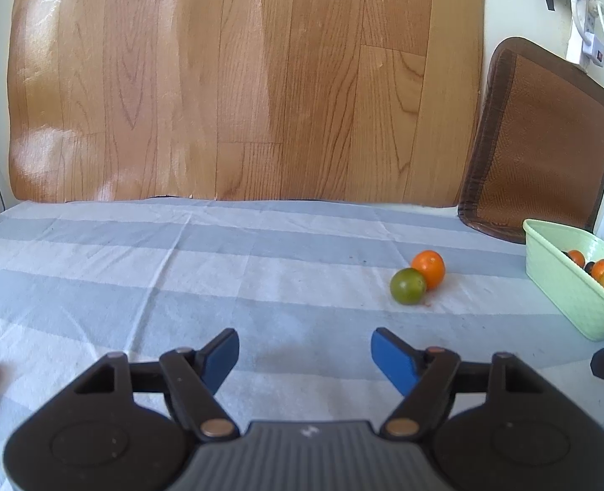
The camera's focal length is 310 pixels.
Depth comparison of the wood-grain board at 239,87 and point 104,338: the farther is the wood-grain board at 239,87.
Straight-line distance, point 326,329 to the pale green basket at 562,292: 23 cm.
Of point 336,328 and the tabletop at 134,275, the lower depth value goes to point 336,328.
